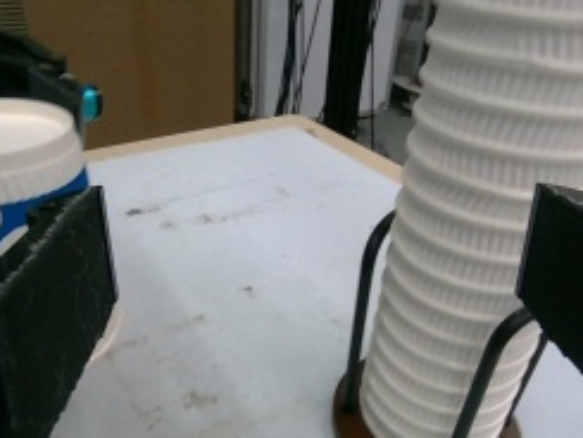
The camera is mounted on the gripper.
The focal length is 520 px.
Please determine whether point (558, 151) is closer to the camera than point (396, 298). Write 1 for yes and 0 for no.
1
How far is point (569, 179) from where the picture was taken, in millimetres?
Somewhere near 189mm.
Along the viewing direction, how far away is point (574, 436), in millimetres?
It's roughly 307mm from the lens.
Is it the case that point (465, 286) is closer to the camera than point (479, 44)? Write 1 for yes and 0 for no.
0
